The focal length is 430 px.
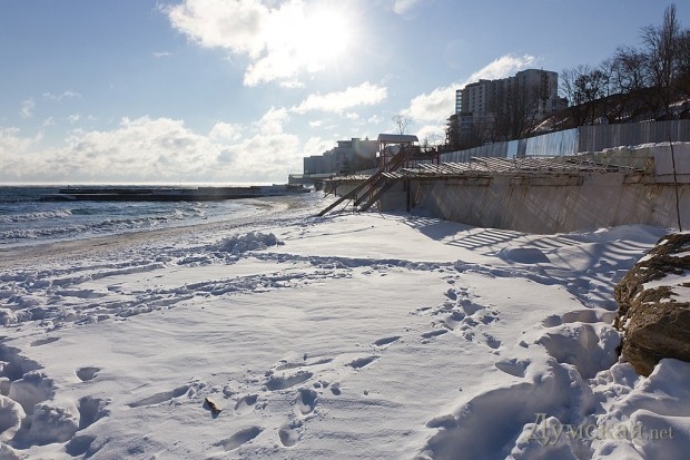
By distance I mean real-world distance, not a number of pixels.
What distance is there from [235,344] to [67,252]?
13.0 m

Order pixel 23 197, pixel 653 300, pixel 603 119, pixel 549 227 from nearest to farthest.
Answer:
1. pixel 653 300
2. pixel 549 227
3. pixel 603 119
4. pixel 23 197

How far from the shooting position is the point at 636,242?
852cm

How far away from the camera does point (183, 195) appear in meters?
72.4

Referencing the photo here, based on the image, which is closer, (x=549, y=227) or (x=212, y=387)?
(x=212, y=387)

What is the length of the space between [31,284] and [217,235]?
26.0 feet

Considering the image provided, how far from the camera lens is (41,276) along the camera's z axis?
860 cm

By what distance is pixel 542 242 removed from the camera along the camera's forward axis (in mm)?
10289

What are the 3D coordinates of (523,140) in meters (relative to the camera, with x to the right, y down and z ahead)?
(9.05, -4.51, 21.97)

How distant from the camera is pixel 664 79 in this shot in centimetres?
3148

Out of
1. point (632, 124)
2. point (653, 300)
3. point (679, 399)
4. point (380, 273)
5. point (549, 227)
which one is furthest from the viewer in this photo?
point (632, 124)

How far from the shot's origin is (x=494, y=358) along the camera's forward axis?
396 cm

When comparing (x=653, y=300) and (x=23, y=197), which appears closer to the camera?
(x=653, y=300)

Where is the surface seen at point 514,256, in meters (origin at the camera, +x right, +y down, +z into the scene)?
(3.42, 0.54, 8.73)

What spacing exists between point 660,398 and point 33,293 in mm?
8425

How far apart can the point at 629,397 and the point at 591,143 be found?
15704mm

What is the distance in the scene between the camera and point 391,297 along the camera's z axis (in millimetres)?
6117

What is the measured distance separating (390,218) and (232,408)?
1536cm

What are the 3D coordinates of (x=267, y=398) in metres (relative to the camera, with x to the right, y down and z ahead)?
(-0.60, 1.31, 3.39)

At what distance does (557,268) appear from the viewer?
7719 millimetres

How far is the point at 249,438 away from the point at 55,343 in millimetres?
3110

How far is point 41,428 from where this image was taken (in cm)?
314

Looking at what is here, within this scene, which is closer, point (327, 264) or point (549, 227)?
point (327, 264)
